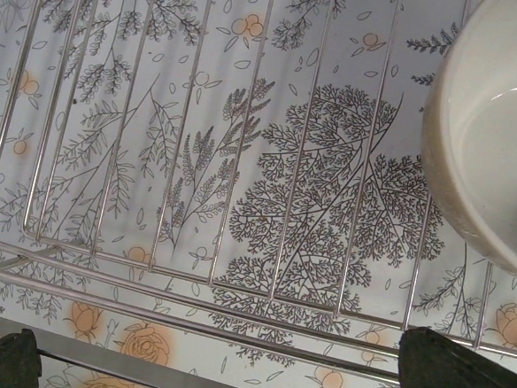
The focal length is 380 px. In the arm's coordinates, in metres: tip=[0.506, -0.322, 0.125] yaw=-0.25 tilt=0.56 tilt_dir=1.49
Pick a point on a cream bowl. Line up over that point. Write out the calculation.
Cream bowl: at (504, 111)
Going straight down, the gripper lands at: (240, 300)
Error right in the picture ≈ 0.115 m
Error up in the picture ≈ 0.082 m
Picture right, in the arm's axes = (cos(yaw), sin(yaw)) = (cos(-0.25), sin(-0.25)) = (0.969, -0.247)
Picture up, in the arm's axes = (-sin(yaw), cos(yaw)) = (0.247, 0.969)
Move = error right * picture right + error up * picture up = 0.115 * (0.969, -0.247) + 0.082 * (0.247, 0.969) = (0.132, 0.051) m
Goal = tip + move = (0.506, -0.322) + (0.132, 0.051) = (0.638, -0.271) m
Distance to move = sqrt(0.132^2 + 0.051^2) = 0.142 m
Lined up already (within 0.02 m)? 0.142 >= 0.02, so no
